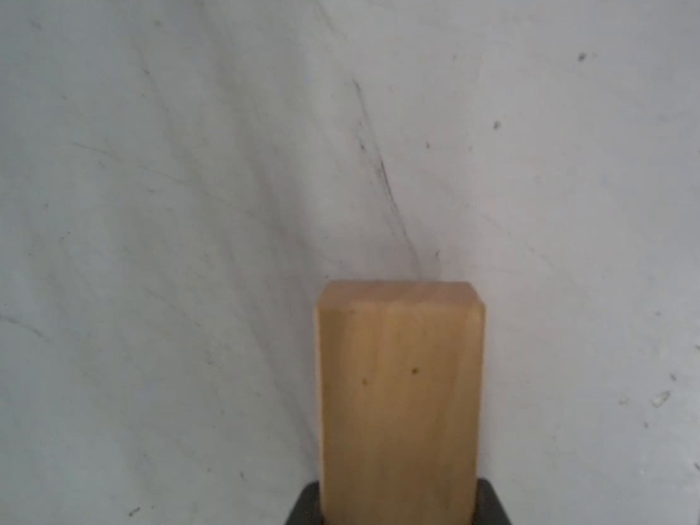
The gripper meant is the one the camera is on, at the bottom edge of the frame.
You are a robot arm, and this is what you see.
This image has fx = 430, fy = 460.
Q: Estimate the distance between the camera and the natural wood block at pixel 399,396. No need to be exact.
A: 8 centimeters
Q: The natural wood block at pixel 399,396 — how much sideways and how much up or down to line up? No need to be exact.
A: left: 0 centimeters, up: 3 centimeters
